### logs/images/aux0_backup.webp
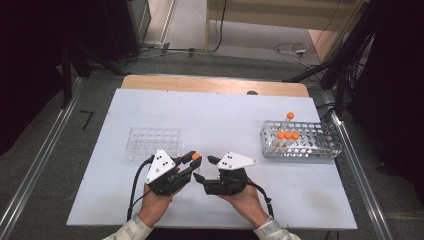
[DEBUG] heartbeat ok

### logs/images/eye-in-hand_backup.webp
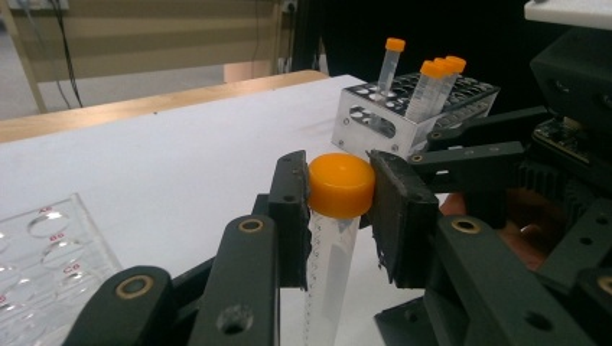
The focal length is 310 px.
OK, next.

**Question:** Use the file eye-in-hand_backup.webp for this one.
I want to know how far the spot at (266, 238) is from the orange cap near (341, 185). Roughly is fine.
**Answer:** About 3 centimeters.

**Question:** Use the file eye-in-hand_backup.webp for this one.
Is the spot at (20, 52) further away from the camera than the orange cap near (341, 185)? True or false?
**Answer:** True.

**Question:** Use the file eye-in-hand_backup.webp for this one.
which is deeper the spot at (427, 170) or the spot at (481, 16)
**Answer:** The spot at (481, 16).

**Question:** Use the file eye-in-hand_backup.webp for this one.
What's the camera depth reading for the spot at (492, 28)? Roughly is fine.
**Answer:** About 92 centimeters.

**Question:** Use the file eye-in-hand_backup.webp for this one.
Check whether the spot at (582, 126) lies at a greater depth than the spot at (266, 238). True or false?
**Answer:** True.

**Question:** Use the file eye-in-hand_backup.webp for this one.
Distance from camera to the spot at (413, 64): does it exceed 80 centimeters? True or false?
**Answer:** True.

